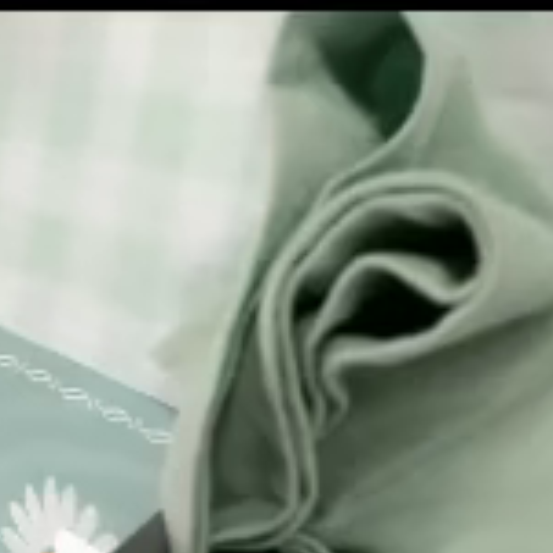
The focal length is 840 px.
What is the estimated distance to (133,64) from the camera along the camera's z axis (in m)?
0.483

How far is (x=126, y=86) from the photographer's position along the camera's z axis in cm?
48.6

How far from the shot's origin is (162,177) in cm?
46.5

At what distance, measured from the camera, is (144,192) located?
1.552 feet

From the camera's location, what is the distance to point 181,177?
457 mm

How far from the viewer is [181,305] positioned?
0.454 meters

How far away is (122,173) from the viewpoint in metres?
0.485
